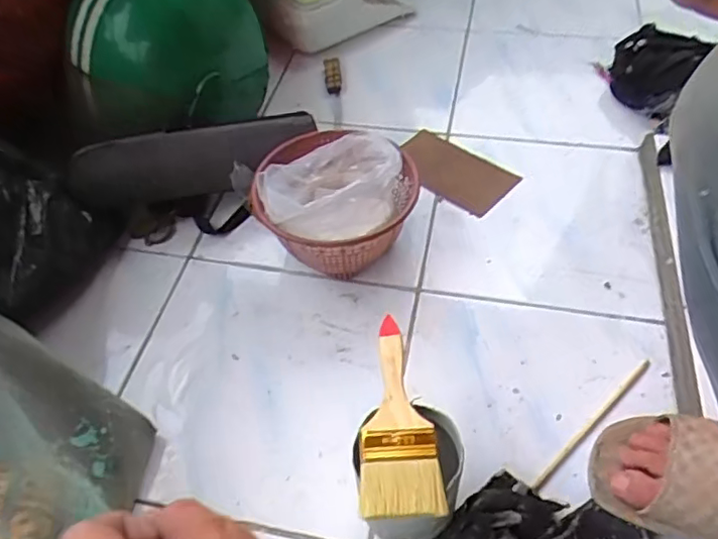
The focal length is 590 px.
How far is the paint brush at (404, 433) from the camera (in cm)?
47.3
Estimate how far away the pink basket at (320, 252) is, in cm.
71.7
